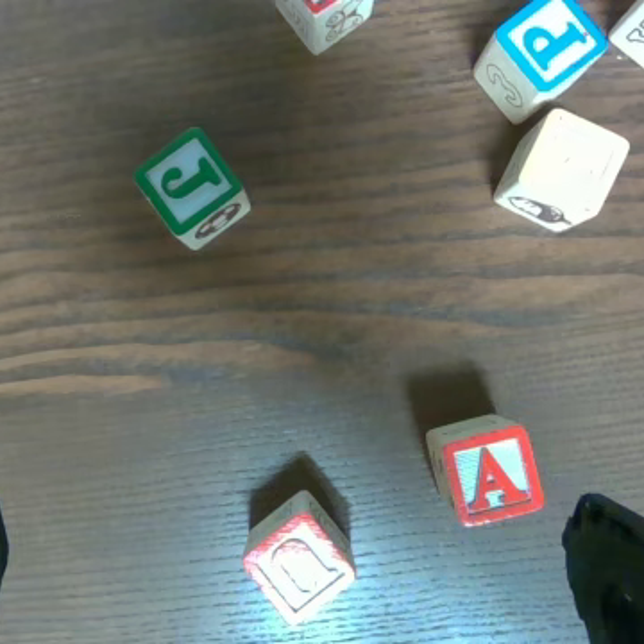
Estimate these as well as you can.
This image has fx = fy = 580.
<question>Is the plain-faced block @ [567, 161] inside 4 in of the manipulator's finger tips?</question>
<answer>no</answer>
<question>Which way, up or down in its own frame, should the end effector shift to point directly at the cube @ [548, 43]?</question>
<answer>up</answer>
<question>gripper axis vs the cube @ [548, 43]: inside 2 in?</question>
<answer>no</answer>
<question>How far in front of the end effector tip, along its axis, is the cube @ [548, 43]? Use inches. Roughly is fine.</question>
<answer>roughly 6 in</answer>
